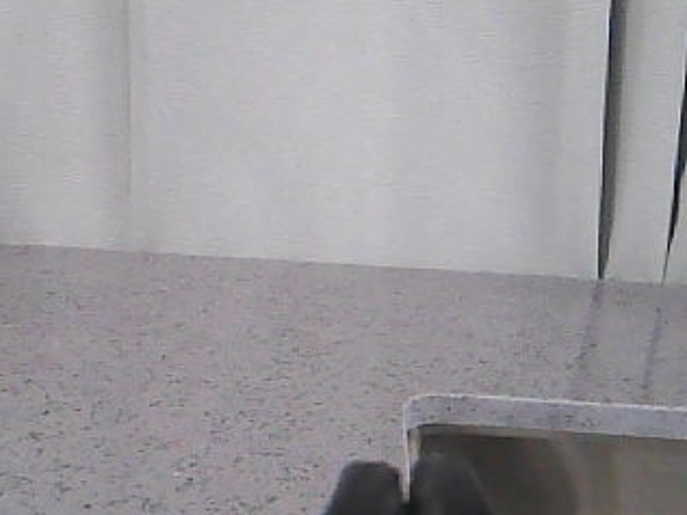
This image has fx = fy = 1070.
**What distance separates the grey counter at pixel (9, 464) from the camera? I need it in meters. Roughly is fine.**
0.40 m.

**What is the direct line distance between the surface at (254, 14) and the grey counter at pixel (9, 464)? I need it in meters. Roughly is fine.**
0.28 m.

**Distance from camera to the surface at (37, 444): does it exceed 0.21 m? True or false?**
True.

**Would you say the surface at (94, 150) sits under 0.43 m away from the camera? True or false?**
False.

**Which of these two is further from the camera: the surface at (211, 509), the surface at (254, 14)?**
The surface at (254, 14).

